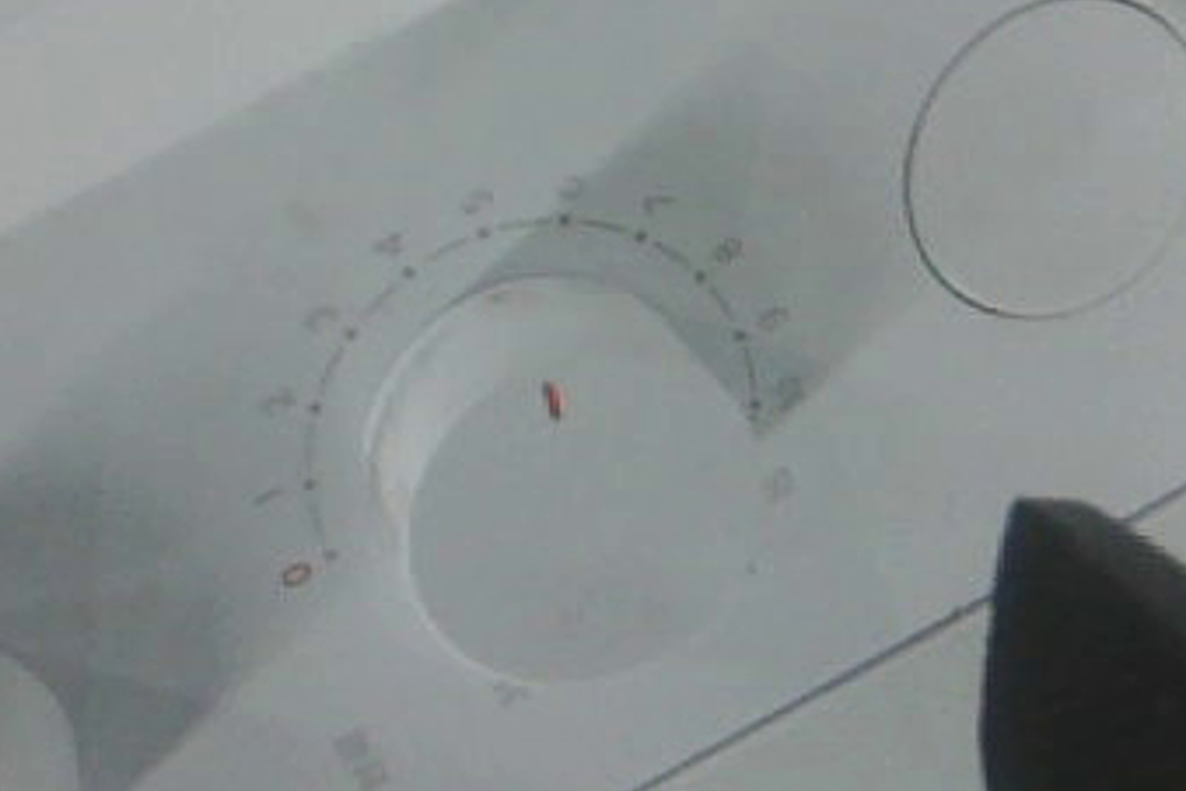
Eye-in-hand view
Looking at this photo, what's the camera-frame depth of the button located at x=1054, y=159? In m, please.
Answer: About 0.183 metres
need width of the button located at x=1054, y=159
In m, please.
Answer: About 0.035 metres
